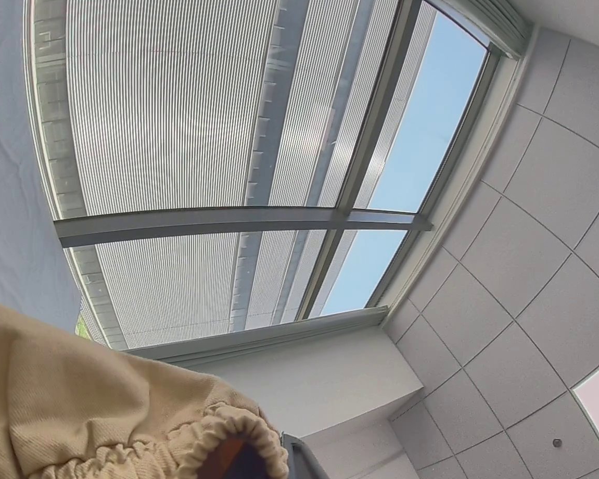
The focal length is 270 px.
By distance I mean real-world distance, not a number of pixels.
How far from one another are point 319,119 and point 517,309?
1.774m

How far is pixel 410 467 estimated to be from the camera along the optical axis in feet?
6.661

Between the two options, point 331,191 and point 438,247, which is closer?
point 331,191

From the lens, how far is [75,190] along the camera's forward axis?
1.035 m

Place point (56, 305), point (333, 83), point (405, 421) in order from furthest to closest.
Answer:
1. point (405, 421)
2. point (333, 83)
3. point (56, 305)

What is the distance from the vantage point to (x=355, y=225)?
1852 mm

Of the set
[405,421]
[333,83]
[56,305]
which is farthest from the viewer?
[405,421]

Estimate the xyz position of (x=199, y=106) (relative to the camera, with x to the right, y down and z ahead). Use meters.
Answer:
(-0.427, -0.609, 1.125)

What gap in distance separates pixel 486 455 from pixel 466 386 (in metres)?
0.620

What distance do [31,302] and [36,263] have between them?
0.162 m

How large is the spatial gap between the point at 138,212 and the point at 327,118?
110.8 cm

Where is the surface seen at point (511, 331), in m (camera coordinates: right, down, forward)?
(1.535, 0.570, 1.582)

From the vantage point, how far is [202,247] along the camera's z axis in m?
1.460

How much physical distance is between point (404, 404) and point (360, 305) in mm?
1133

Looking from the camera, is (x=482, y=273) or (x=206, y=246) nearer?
(x=206, y=246)

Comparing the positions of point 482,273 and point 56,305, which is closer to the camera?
point 56,305

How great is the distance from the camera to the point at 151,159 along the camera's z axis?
45.44 inches

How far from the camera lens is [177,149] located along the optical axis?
1.191 metres

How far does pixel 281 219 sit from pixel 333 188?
0.430 metres

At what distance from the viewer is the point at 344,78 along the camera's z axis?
1343 millimetres

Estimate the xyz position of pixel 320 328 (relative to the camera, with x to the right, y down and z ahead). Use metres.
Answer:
(0.192, 0.766, 2.271)

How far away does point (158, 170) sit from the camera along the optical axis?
1.203m

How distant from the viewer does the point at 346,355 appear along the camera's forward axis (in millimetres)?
2275
